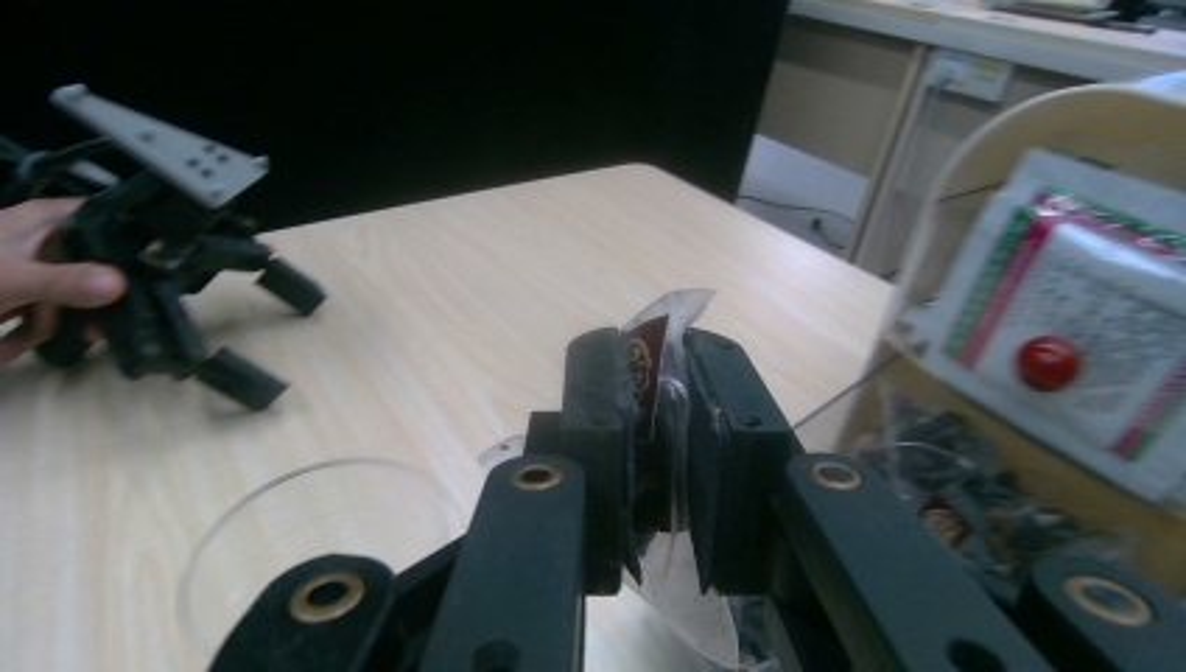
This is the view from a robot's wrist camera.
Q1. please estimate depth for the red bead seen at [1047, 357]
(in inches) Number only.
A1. 7.3

